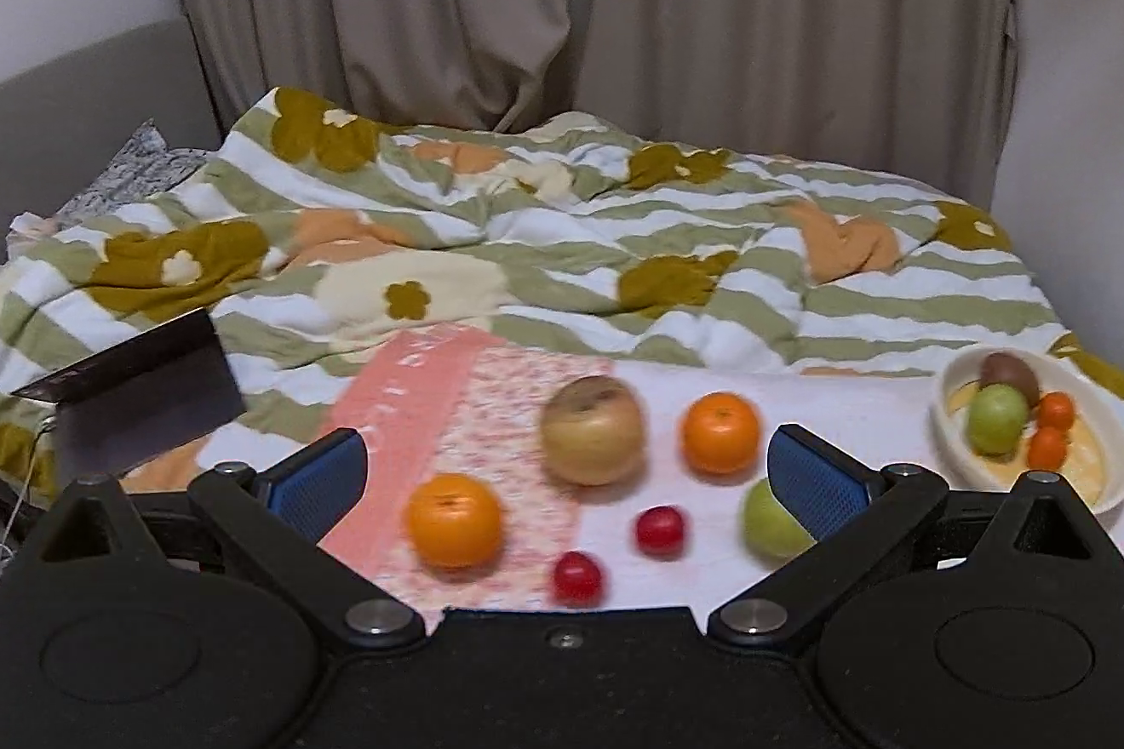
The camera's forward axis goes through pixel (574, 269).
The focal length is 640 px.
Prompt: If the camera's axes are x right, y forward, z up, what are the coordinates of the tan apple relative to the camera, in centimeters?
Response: (1.6, 37.8, -8.4)

